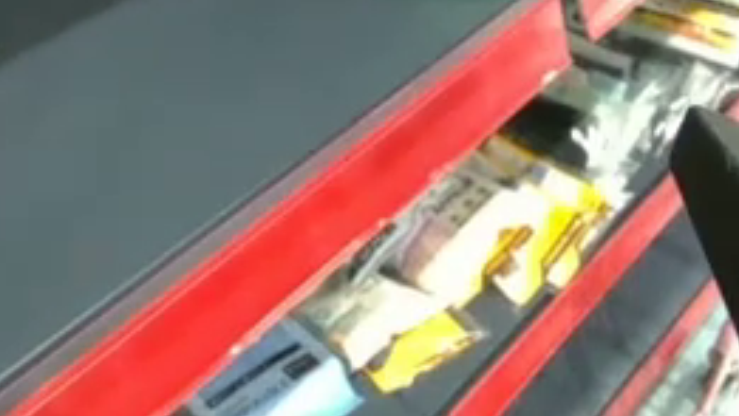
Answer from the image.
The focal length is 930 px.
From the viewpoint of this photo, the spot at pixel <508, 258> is 33.8 inches away.
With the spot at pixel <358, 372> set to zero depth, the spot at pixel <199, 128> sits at -16.2 inches.
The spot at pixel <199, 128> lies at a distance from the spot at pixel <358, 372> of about 17.7 inches.
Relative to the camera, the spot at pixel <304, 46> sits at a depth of 16.3 inches.
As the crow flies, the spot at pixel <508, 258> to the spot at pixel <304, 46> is 19.0 inches.
